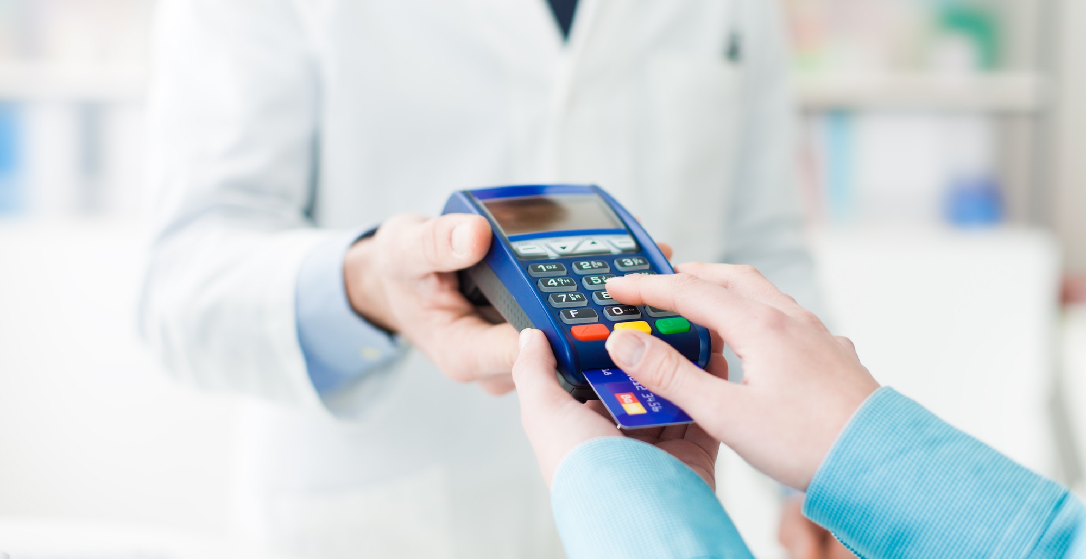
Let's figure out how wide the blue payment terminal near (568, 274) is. approximately 9.2 cm
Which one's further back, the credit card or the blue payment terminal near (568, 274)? the blue payment terminal
